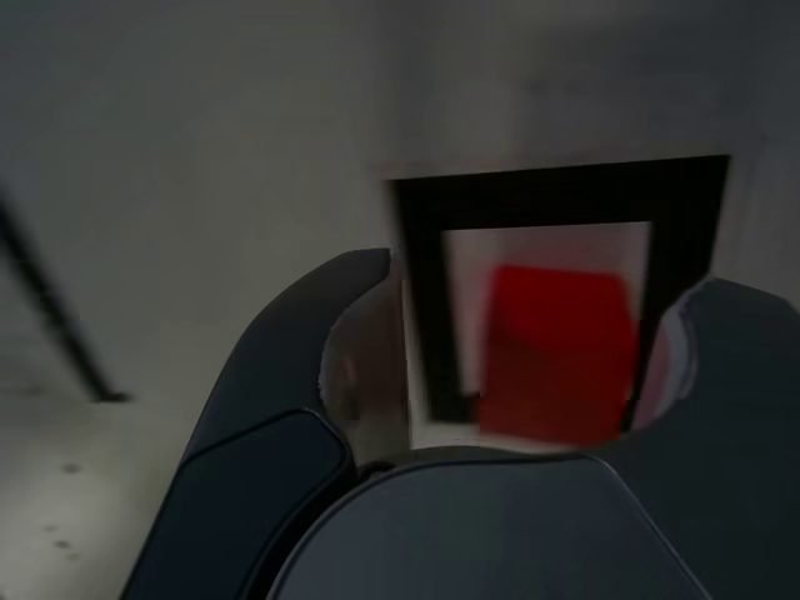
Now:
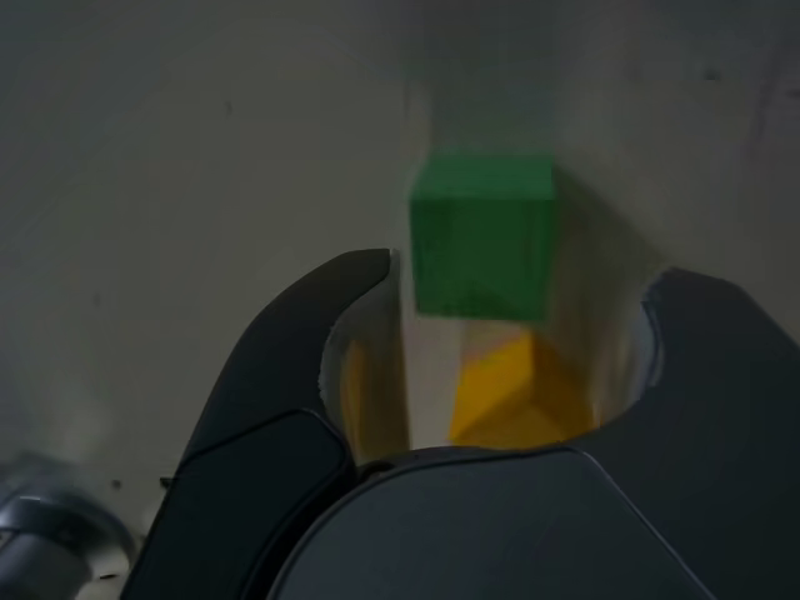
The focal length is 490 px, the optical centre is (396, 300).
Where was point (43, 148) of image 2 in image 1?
out of view
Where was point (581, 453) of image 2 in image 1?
on the gripper
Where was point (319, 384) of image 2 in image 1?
on the gripper
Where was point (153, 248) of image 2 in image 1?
out of view
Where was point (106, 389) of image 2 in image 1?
out of view
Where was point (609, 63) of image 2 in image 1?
out of view
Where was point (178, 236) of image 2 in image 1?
out of view
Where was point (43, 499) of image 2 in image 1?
out of view
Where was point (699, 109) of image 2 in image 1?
out of view
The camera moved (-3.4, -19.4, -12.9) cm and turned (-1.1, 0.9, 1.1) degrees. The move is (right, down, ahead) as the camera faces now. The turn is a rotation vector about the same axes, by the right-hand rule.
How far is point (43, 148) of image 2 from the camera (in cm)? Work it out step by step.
Match in image 1: out of view, so can't triangulate
Estimated depth ≈ 20.0 cm
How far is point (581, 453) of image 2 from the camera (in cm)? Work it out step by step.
Match in image 1: it moves with the camera, so can't triangulate
Estimated depth ≈ 6.0 cm
